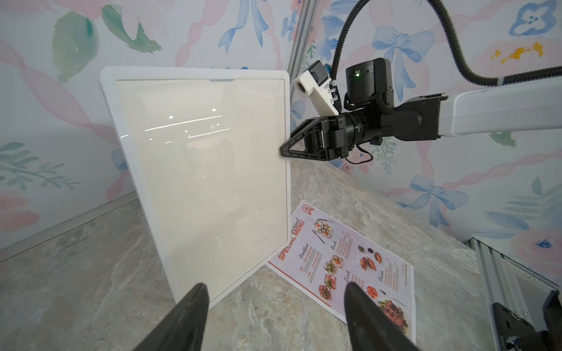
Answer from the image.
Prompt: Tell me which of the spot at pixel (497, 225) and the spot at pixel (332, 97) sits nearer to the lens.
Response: Should be the spot at pixel (332, 97).

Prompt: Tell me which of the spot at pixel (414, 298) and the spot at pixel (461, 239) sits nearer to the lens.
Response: Should be the spot at pixel (414, 298).

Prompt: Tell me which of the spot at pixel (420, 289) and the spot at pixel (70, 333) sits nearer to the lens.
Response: Should be the spot at pixel (70, 333).

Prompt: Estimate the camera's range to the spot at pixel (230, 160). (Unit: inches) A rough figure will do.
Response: About 10 inches.

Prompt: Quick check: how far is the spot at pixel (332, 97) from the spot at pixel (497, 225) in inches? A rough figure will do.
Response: approx 25 inches

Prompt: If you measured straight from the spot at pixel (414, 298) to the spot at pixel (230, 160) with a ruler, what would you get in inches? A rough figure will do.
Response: Estimated: 18 inches.

